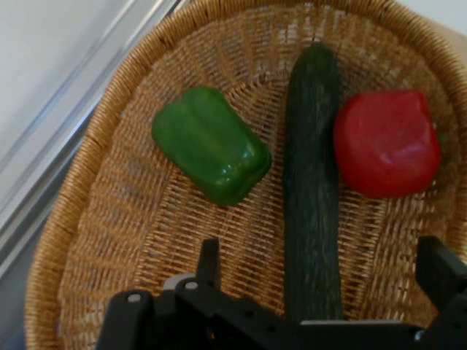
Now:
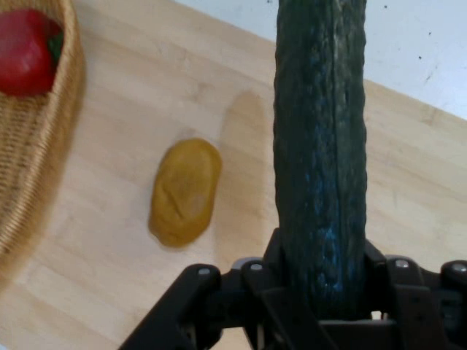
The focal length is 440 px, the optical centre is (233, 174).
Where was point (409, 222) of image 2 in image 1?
out of view
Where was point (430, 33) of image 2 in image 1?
out of view
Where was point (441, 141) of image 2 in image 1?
out of view
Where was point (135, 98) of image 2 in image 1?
out of view
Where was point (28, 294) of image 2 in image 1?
out of view
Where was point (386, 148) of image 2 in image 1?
out of view
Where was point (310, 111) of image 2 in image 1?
moved
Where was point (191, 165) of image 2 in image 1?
out of view
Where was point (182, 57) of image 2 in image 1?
out of view
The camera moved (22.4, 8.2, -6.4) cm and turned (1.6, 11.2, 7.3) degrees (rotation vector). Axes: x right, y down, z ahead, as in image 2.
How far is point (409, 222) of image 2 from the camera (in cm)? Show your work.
In image 1: out of view, so can't triangulate
Estimated depth ≈ 36.8 cm
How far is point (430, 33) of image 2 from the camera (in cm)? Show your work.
In image 1: out of view, so can't triangulate
Estimated depth ≈ 43.2 cm
